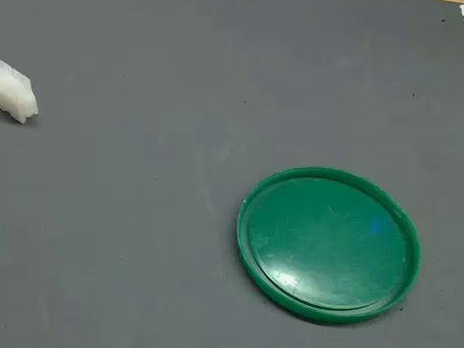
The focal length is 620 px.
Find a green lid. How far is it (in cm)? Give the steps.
Position in the image: (330, 246)
Opposite edges: (238, 244), (418, 244)
Span in the image = 418 − 238 = 180 px
Actual span ≈ 8.4 cm
Depth = focal length × actual span / span in the image = 620 × 8.4 / 180 = 28.9 cm
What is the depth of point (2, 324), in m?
0.27
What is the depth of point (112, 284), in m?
0.28
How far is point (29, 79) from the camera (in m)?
0.36
